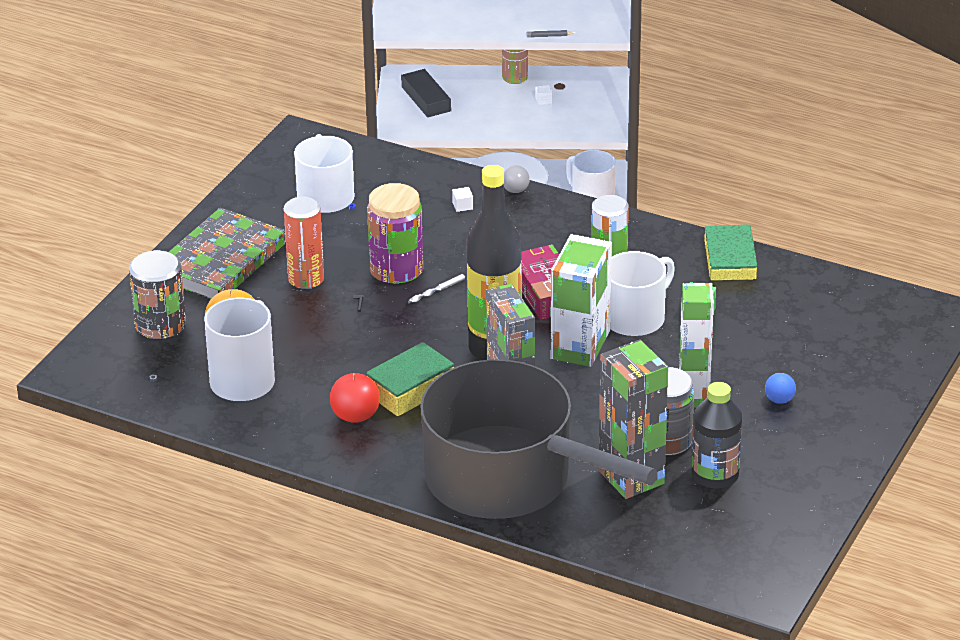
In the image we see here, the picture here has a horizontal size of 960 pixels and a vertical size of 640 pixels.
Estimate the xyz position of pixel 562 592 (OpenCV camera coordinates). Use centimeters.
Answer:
(14.4, 47.6, 518.3)

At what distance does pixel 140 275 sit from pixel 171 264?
4.9 cm

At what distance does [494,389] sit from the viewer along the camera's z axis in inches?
159.65

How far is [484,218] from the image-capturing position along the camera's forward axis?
4.093 meters

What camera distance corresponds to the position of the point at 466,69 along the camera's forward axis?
6.089m

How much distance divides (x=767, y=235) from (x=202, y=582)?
4.883 ft

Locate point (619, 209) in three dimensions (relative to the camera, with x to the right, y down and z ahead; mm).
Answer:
(201, -159, 4276)

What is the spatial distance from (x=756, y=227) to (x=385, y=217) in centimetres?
189.9

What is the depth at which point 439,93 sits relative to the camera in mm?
5960

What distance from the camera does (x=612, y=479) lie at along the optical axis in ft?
13.079

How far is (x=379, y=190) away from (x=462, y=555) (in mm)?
1125

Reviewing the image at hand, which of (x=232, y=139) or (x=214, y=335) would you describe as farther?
(x=232, y=139)

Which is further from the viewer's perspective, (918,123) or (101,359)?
(918,123)

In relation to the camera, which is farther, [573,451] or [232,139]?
[232,139]

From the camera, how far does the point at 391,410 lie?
4.120 meters

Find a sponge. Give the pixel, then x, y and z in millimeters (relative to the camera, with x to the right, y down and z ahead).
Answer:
(408, 377), at (-99, 80, 4121)

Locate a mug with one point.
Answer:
[325, 172]

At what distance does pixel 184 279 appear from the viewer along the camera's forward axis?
171.28 inches

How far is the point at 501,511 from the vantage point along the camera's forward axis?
12.907ft
